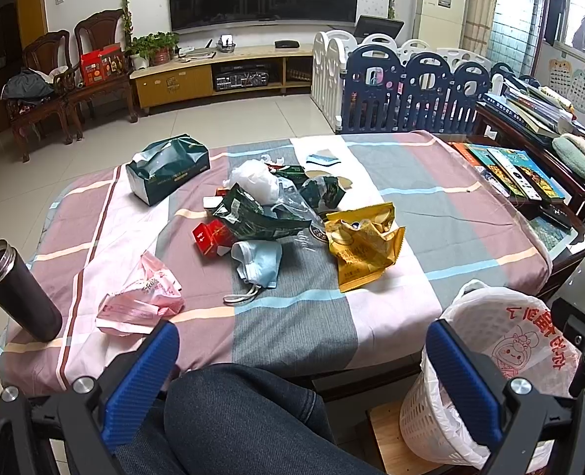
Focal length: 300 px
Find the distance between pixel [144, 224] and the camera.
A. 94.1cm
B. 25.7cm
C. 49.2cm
C
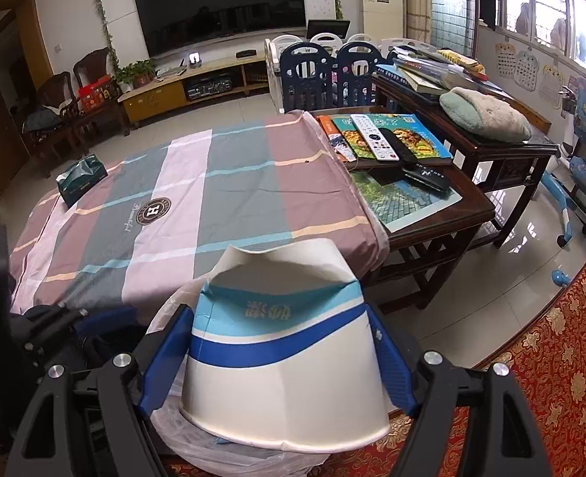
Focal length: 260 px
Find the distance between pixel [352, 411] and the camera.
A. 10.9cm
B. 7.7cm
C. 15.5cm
B
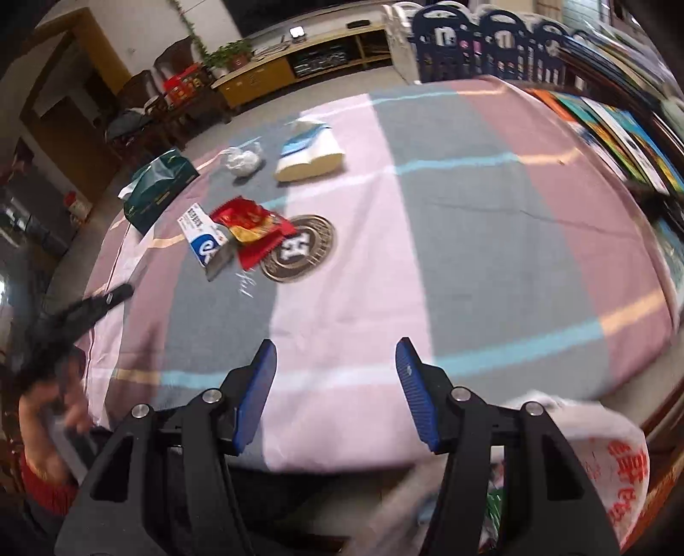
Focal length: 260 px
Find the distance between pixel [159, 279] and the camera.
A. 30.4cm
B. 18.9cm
A
